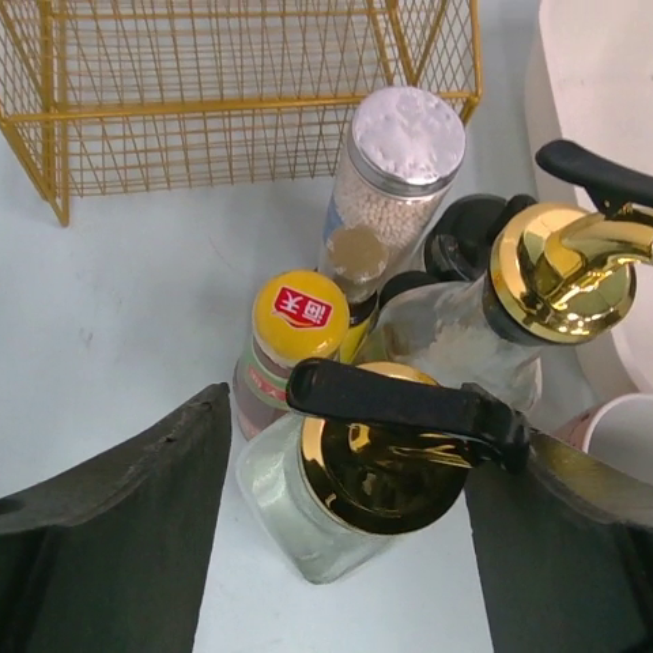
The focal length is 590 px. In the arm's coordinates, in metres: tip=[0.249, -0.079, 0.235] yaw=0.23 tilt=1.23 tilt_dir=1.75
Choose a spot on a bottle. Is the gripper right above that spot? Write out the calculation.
Bottle: at (461, 329)
Where the gripper would land: (288, 486)
Gap right in the image ≈ 0.037 m
Gap up in the image ≈ 0.026 m
Image right, in the arm's axes = (cos(yaw), sin(yaw)) = (cos(0.23), sin(0.23)) = (0.974, 0.228)
Image up, in the arm's axes = (-sin(yaw), cos(yaw)) = (-0.228, 0.974)
Move = gap right × image right + gap up × image up = 0.037 × (0.974, 0.228) + 0.026 × (-0.228, 0.974) = (0.030, 0.034) m
New position = tip + move = (0.249, -0.079) + (0.030, 0.034) = (0.279, -0.045) m
Length of the move = √(0.030² + 0.034²) = 0.045 m
Lined up (within 0.02 m)? 0.045 ≥ 0.02, so no
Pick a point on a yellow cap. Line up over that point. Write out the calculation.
Yellow cap: at (302, 305)
Where the gripper would land: (288, 486)
Gap right in the image ≈ -0.008 m (measured in the arm's xy plane; from this camera angle, the point appears right of the landing spot)
Gap up in the image ≈ 0.043 m
Image right, in the arm's axes = (cos(yaw), sin(yaw)) = (cos(0.23), sin(0.23)) = (0.974, 0.228)
Image up, in the arm's axes = (-sin(yaw), cos(yaw)) = (-0.228, 0.974)
Move = gap right × image right + gap up × image up = -0.008 × (0.974, 0.228) + 0.043 × (-0.228, 0.974) = (-0.018, 0.040) m
New position = tip + move = (0.249, -0.079) + (-0.018, 0.040) = (0.231, -0.039) m
Length of the move = √((-0.018)² + 0.040²) = 0.044 m
Lined up before the move (within 0.02 m)? 0.044 ≥ 0.02, so no
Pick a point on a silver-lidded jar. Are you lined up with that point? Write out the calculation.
Silver-lidded jar: at (402, 153)
Where the gripper would land: (288, 486)
Gap right in the image ≈ 0.039 m
Gap up in the image ≈ 0.140 m
Image right, in the arm's axes = (cos(yaw), sin(yaw)) = (cos(0.23), sin(0.23)) = (0.974, 0.228)
Image up, in the arm's axes = (-sin(yaw), cos(yaw)) = (-0.228, 0.974)
Move = gap right × image right + gap up × image up = 0.039 × (0.974, 0.228) + 0.140 × (-0.228, 0.974) = (0.006, 0.145) m
New position = tip + move = (0.249, -0.079) + (0.006, 0.145) = (0.255, 0.066) m
Length of the move = √(0.006² + 0.145²) = 0.145 m
Lined up (within 0.02 m)? 0.145 ≥ 0.02, so no
